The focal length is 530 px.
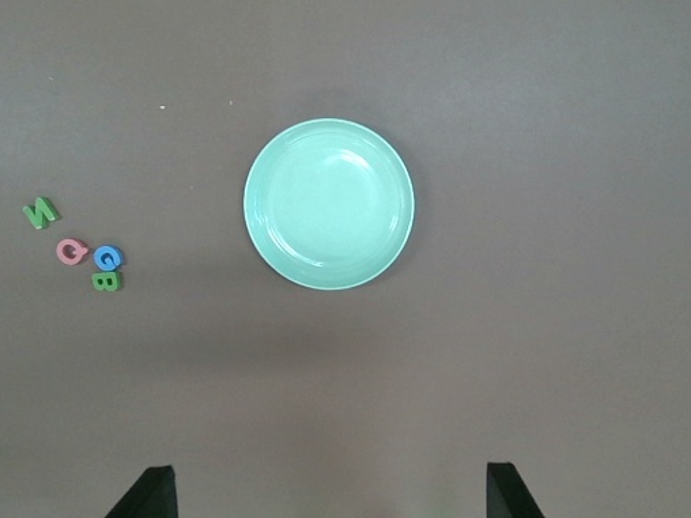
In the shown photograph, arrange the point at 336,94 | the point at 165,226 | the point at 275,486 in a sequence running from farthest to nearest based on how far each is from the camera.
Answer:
the point at 275,486 → the point at 165,226 → the point at 336,94

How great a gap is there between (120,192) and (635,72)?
0.62 m

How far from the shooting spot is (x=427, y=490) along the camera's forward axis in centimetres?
69.6

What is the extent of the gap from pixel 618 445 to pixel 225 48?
0.70 metres

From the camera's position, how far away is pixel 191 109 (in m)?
0.63

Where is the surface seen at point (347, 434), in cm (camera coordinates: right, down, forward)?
(0.3, 23.3, 68.9)

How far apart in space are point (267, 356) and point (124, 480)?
0.28 m

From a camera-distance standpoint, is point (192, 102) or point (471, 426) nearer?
point (192, 102)

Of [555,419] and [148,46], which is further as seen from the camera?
[555,419]

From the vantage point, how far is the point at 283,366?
679 mm

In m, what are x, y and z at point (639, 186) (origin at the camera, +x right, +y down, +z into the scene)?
(0.349, -0.086, 0.611)

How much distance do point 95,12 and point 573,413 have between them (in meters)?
0.76

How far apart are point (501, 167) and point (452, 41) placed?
153mm

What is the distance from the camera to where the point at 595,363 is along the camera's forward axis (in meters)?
0.65

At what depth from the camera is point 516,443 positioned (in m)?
0.68

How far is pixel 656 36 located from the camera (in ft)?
1.91

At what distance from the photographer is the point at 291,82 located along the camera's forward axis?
24.36 inches

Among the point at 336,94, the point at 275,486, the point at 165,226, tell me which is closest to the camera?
the point at 336,94

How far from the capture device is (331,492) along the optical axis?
706 mm

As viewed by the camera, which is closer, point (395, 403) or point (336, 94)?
point (336, 94)

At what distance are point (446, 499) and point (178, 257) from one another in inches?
18.83

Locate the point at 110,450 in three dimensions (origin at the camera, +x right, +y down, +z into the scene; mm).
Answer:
(-320, 262, 716)

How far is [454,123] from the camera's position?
0.61m
